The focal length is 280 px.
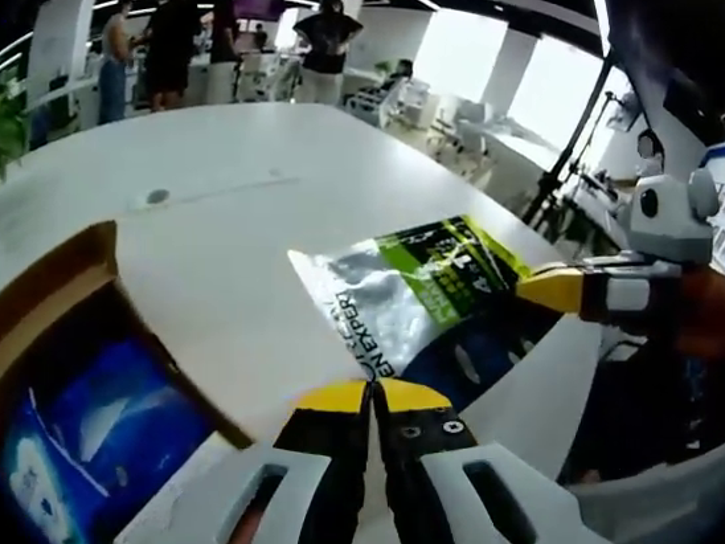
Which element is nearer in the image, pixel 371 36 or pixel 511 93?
pixel 511 93

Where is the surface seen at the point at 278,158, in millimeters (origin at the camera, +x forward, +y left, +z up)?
(508, 169, 224)

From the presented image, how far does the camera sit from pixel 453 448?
0.204 feet

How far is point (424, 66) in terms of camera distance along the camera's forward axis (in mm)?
4280

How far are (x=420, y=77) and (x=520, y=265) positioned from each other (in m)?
5.711

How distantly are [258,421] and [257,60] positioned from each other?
5133mm

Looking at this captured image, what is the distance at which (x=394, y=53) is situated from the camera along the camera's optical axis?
4.367m

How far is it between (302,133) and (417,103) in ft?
13.825

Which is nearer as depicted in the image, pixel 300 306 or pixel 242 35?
pixel 300 306

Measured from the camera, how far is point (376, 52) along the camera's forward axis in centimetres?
451.9

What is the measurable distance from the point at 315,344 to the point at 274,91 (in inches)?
105.44

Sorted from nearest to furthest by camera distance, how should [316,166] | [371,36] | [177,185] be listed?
[177,185]
[316,166]
[371,36]

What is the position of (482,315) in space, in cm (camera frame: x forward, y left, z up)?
(15.8, -7.2, -2.7)

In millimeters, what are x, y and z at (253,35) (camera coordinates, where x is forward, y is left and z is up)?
(2185, 1319, 2696)

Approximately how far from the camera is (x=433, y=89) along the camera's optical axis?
4.234m

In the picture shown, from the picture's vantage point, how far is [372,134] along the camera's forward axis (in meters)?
0.787

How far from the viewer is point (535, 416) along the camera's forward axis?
9.06 inches

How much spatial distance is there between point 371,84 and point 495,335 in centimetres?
405.0

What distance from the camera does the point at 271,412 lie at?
0.194m

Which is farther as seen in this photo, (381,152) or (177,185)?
(381,152)

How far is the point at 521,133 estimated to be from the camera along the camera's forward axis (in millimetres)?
3460

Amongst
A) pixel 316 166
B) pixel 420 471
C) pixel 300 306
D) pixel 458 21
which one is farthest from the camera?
pixel 458 21

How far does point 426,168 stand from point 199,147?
0.546 meters
